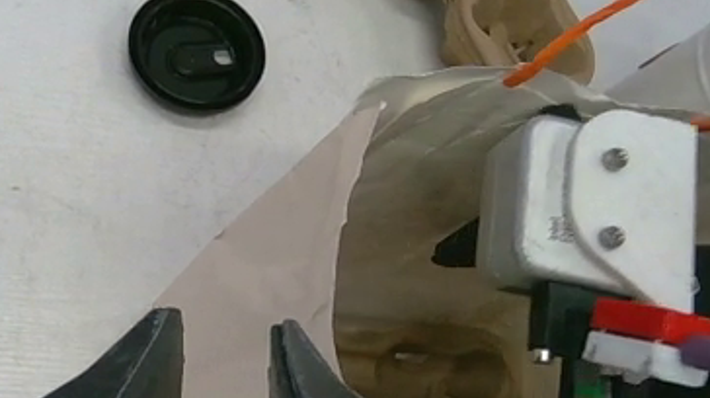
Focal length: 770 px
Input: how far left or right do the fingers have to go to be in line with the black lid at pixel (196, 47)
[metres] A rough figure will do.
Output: 0.04 m to the left.
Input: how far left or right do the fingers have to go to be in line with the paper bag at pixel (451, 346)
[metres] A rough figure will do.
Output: 0.12 m to the right.
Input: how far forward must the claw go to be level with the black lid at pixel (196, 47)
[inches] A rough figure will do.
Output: 14 in.
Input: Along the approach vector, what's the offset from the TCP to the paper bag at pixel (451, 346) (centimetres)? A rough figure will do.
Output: 16 cm.
